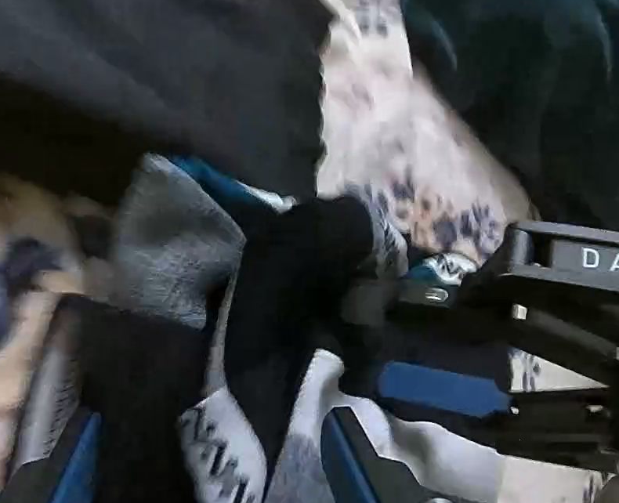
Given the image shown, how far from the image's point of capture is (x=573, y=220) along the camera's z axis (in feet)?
1.464

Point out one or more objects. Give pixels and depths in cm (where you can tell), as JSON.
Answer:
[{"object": "dark teal cloth", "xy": [559, 17], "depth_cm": 33.6}, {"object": "patterned garment", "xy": [246, 464]}, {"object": "folded black garment", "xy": [19, 17], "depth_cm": 16.0}]

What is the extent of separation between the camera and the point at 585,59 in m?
0.344

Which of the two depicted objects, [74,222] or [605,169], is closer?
[74,222]

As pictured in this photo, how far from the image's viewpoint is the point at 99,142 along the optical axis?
17.7 centimetres

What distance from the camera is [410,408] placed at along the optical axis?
16.4cm

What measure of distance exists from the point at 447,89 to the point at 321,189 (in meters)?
0.221

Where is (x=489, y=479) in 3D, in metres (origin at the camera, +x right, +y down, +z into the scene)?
(0.065, 0.075, 0.143)

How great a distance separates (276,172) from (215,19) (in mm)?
100

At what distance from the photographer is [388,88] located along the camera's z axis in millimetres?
363

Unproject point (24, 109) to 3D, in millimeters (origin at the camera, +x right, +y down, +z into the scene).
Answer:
(-107, -58, 155)

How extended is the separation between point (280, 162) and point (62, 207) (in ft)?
0.370

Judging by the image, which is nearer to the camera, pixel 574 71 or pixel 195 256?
pixel 195 256

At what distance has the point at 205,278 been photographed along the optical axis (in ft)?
0.557

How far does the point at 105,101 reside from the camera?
17.7cm

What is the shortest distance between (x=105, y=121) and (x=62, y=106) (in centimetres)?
1.9

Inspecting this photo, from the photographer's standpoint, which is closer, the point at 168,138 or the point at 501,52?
the point at 168,138

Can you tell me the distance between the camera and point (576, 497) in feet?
1.252
